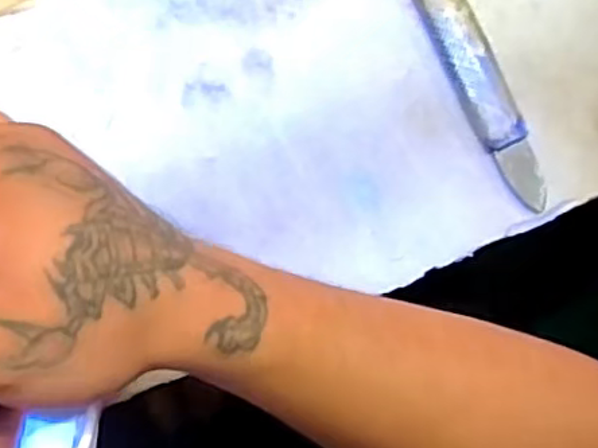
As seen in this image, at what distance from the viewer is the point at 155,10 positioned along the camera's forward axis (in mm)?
454

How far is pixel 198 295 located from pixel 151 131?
20.8 cm

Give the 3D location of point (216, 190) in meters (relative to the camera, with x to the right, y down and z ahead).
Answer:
(-0.049, -0.020, 0.443)

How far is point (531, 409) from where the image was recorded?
0.29 m

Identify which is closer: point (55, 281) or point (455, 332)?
point (55, 281)

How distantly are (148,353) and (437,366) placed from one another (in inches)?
4.11

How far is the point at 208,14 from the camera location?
1.488 feet

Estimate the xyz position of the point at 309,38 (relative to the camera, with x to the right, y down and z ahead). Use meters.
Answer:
(0.005, -0.111, 0.460)

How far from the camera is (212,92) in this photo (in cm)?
45.3

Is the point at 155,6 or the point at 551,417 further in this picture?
the point at 155,6

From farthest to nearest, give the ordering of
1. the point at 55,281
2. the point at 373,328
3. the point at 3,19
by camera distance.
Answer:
the point at 3,19, the point at 373,328, the point at 55,281

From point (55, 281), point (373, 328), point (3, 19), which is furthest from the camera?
point (3, 19)

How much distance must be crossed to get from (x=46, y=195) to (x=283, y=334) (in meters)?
0.09

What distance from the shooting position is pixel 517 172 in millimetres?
465

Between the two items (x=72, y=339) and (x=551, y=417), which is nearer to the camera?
(x=72, y=339)

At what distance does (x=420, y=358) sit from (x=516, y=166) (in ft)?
0.70

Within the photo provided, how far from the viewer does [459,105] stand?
1.523 ft

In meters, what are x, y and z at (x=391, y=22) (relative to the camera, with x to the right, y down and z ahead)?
(0.053, -0.121, 0.465)

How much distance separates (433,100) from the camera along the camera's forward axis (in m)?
0.46

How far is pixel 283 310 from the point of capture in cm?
27.1

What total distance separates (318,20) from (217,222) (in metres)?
0.14

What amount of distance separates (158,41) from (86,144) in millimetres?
76

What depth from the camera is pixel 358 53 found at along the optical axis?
1.512 feet
